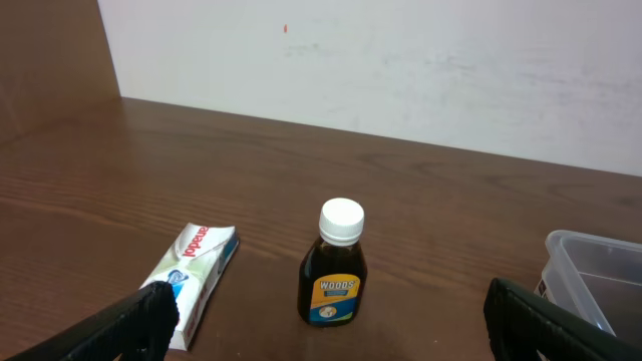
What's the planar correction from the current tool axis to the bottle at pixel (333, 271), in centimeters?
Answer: The in-plane displacement from the gripper axis to the bottle at pixel (333, 271) amounts to 0.7 cm right and 8.7 cm down.
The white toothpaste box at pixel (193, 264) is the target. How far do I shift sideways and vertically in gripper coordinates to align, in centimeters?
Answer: The in-plane displacement from the gripper axis to the white toothpaste box at pixel (193, 264) amounts to 11.0 cm left and 11.0 cm down.
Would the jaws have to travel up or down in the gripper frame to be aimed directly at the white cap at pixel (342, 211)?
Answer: In the gripper's frame, pointing straight at the white cap at pixel (342, 211) requires the gripper to move down.
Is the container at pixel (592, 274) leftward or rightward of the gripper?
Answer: In this image, the container at pixel (592, 274) sits on the gripper's right.
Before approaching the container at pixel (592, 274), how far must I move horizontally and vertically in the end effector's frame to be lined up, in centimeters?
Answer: In the gripper's frame, pointing the fingers straight at the container at pixel (592, 274) calls for a shift of 20.8 cm right and 10.2 cm down.
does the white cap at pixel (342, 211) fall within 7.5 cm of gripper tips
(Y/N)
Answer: N
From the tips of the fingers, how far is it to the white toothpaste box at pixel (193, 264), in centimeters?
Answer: The distance from the fingertips to the white toothpaste box at pixel (193, 264) is 21.1 cm.
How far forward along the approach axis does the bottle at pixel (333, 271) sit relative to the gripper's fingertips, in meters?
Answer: Along where the gripper points, the separation between its tips and the bottle at pixel (333, 271) is 0.109 m.
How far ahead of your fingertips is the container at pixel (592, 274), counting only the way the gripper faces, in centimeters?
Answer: The forward offset of the container at pixel (592, 274) from the gripper's fingertips along the gripper's pointing direction is 12.2 cm.
